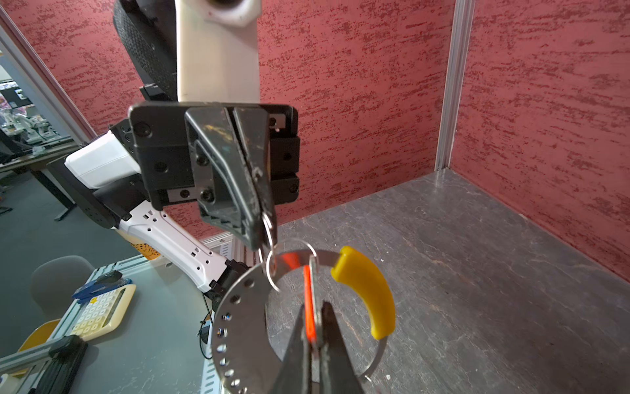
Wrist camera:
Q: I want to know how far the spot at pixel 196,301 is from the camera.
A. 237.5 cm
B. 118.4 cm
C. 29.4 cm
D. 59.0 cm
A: D
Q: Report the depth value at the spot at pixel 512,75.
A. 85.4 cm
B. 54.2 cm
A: B
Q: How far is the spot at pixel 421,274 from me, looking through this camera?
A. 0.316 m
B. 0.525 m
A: B
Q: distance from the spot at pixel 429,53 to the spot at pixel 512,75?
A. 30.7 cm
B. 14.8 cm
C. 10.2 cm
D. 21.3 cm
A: D
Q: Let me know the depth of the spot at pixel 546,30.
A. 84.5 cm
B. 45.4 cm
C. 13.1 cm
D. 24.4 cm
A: B
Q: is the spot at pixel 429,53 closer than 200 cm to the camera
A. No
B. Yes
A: B
